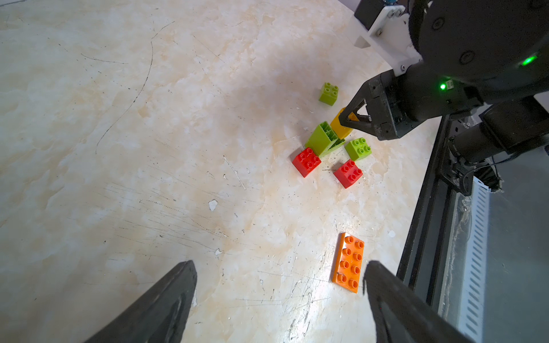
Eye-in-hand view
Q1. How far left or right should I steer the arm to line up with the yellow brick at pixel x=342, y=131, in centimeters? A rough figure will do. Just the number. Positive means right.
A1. 11

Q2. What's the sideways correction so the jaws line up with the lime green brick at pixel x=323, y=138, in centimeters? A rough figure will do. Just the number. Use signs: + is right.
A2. 7

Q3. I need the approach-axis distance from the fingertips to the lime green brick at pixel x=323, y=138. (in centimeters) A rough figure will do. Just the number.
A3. 22

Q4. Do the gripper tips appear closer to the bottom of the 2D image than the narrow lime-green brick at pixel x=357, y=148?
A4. yes

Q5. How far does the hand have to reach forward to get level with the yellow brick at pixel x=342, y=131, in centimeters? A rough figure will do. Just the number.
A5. 24

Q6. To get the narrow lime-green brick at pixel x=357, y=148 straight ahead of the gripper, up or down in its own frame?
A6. down

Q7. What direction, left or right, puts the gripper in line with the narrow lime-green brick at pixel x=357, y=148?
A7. right

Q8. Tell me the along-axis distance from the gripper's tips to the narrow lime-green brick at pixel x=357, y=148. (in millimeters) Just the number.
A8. 247

